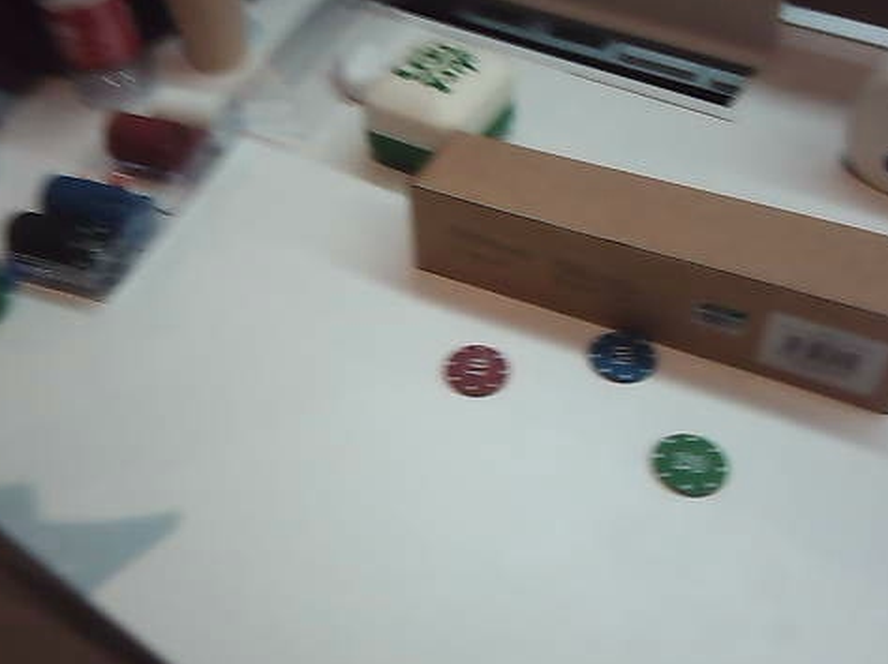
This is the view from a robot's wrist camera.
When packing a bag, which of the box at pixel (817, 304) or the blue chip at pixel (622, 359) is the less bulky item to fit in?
the blue chip
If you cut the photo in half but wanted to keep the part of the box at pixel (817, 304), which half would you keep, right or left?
right
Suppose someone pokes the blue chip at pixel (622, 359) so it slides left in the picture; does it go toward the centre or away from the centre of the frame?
toward the centre
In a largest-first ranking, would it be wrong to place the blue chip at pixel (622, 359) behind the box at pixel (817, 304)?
no
